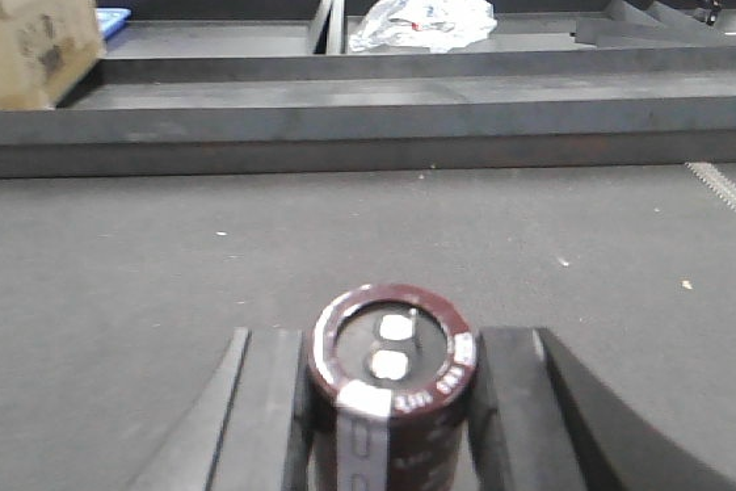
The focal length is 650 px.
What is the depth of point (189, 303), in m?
0.510
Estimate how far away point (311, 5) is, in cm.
152.7
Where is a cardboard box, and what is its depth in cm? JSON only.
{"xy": [37, 42], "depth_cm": 70.8}
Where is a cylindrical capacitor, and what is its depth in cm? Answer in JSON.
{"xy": [392, 351], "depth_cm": 11.4}
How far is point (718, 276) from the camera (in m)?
0.535
